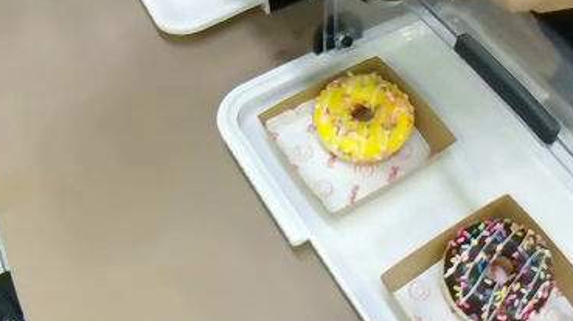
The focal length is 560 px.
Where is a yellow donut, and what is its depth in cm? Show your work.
Pixel: (364, 117)
Opposite edges: (314, 117), (413, 117)
Apparent span = 413 - 314 = 99 px
Actual span ≈ 9.4 cm
Depth = focal length · actual span / apparent span = 560 · 9.4 / 99 = 53.2 cm
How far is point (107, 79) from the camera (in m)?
0.585
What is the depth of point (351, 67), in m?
0.551
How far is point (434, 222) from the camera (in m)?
0.506
